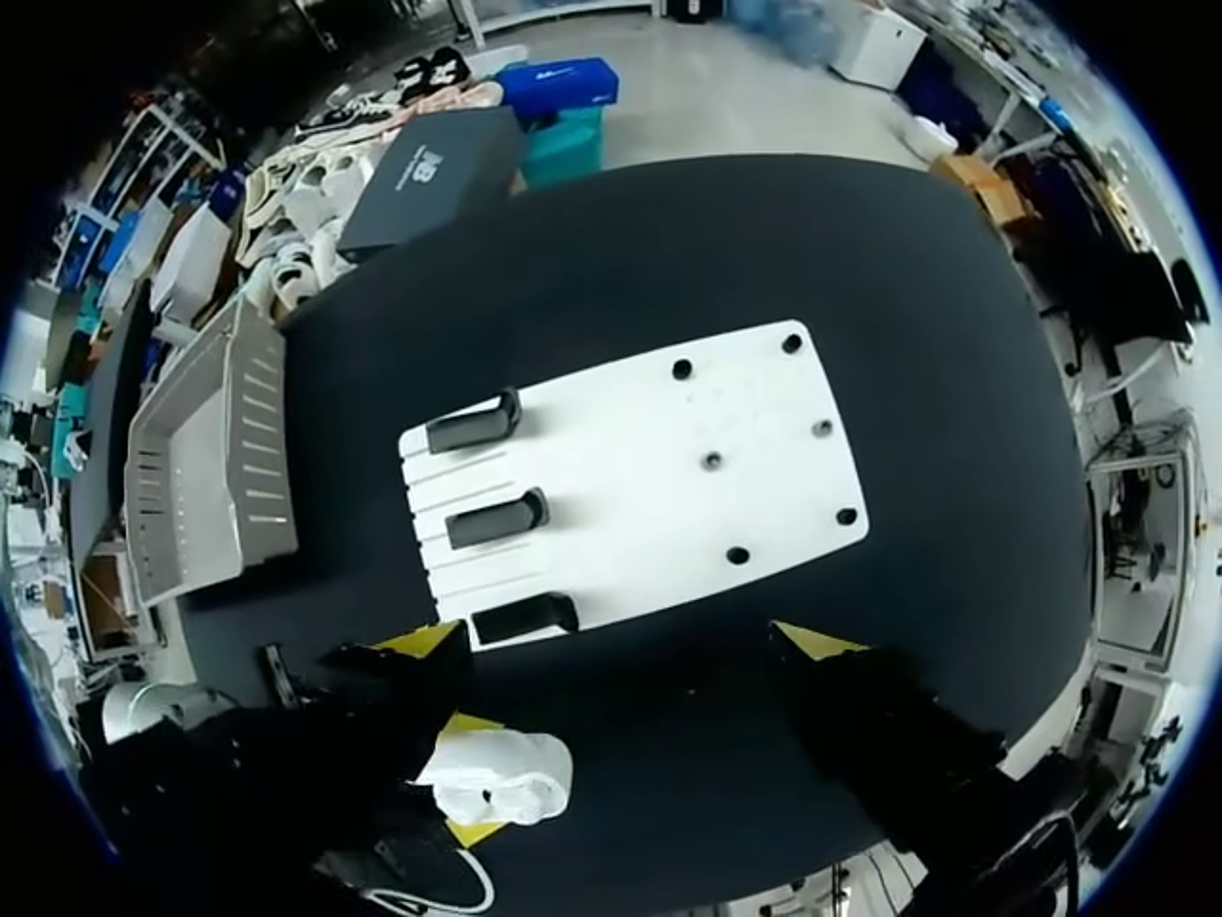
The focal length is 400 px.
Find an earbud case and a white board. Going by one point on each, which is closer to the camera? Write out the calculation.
Earbud case: pixel (501, 780), depth: about 9.5 cm
White board: pixel (659, 469), depth: about 24.7 cm
Depths: 9.5 < 24.7
Answer: earbud case
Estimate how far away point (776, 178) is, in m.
0.27
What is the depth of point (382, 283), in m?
0.28
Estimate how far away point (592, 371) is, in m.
0.25
